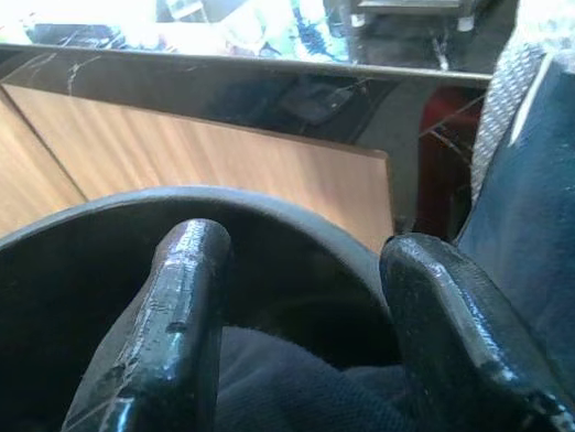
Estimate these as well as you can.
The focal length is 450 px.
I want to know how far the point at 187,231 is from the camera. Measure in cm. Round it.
9 centimetres
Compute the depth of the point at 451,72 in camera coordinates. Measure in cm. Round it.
37 centimetres
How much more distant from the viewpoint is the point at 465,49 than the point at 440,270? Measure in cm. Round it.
31 centimetres
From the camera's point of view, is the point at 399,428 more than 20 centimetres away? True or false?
false
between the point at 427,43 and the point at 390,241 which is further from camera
the point at 427,43
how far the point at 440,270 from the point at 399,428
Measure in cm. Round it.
4 centimetres
